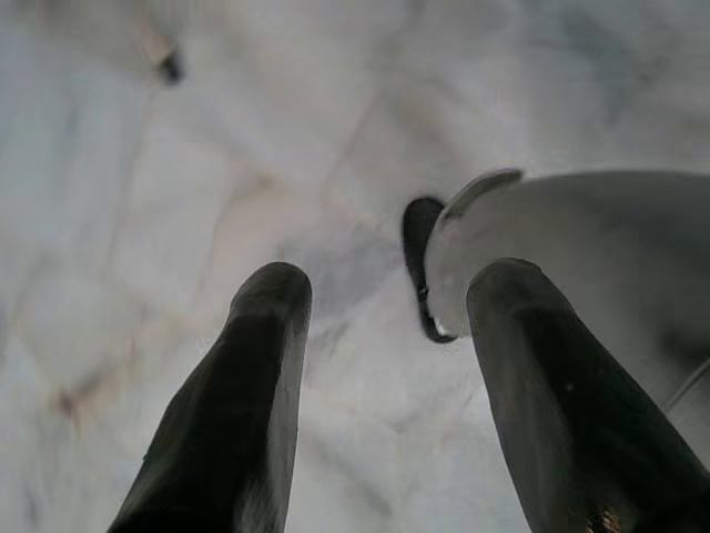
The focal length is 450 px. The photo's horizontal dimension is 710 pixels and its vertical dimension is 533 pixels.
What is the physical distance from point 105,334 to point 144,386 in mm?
96

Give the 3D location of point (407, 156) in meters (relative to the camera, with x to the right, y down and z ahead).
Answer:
(0.067, -0.145, 0.570)

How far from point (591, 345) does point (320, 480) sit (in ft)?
2.17

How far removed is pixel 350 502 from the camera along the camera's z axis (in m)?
0.65

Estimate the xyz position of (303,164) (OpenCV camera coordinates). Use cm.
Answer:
(-6.8, -13.7, 58.6)

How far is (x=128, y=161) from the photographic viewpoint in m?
0.61

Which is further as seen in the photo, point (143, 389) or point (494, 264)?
point (143, 389)

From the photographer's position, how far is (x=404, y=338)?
60.2 cm

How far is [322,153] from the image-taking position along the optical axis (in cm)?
58.2

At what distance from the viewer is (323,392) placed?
0.63m

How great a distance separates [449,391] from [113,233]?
0.52 m

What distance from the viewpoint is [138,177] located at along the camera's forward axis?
612 millimetres

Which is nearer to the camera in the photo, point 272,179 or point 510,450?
point 510,450

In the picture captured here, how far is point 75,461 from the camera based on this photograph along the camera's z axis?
0.70 metres

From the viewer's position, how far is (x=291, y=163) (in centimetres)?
58.8

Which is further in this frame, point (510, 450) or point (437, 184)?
point (437, 184)

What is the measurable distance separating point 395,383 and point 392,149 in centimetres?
31.4

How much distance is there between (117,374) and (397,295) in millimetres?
436

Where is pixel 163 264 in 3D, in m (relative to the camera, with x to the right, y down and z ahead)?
(-0.271, -0.006, 0.627)

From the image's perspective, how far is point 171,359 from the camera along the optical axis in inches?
25.49

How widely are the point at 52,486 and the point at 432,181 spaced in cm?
76.8
